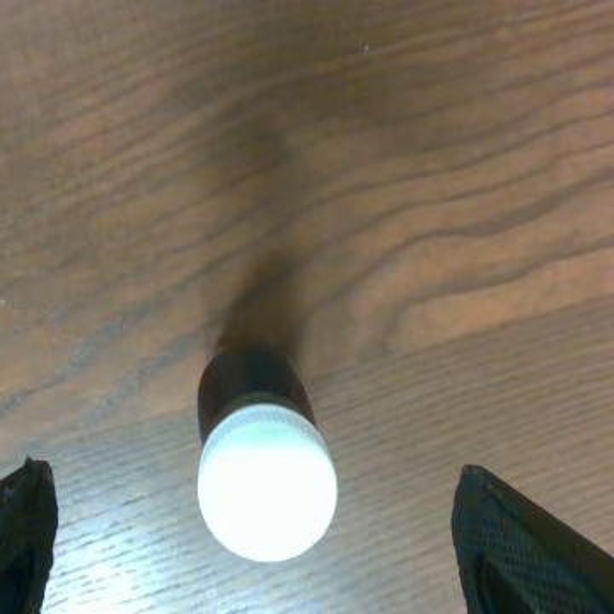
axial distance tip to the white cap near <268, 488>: 0.021 m
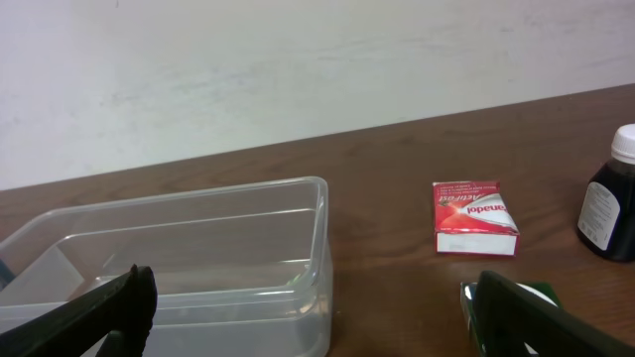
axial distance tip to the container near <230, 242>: 0.203 m
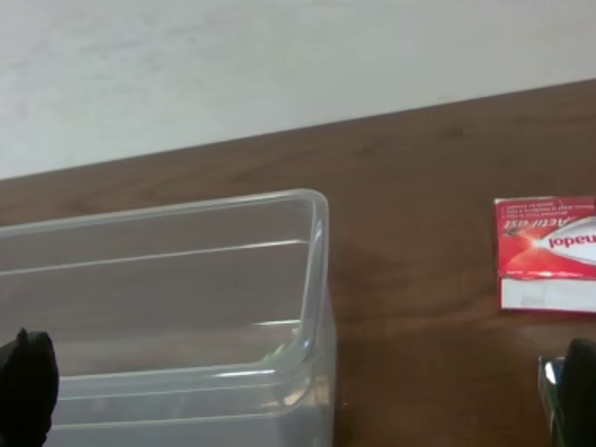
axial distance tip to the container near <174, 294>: 0.203 m
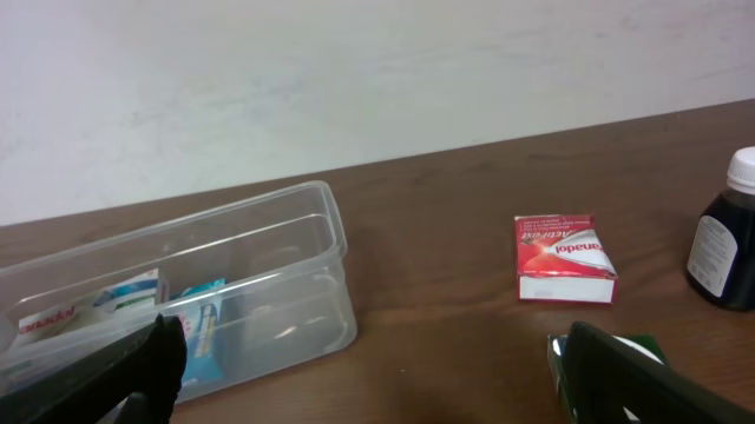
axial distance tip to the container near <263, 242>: 0.259 m
